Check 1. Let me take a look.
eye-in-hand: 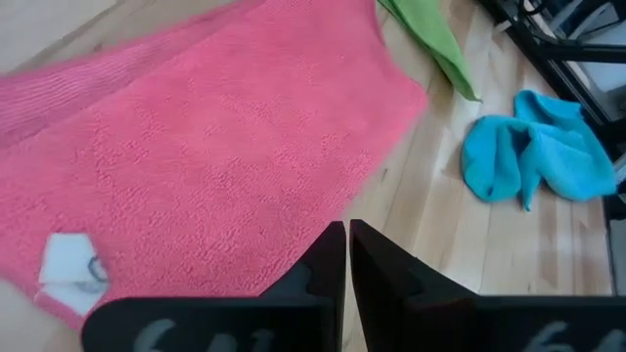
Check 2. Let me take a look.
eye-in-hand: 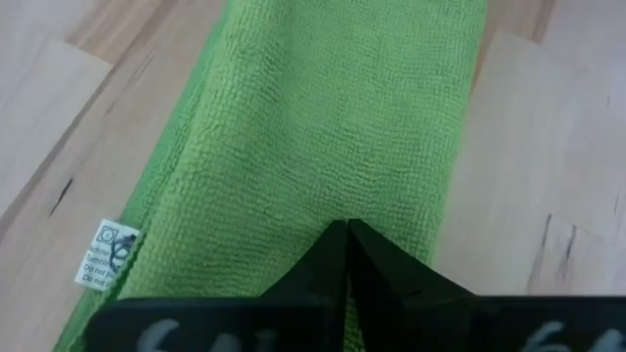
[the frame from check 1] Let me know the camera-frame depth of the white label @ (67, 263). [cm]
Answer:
~13.8 cm
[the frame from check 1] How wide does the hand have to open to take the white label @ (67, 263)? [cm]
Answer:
~3.1 cm
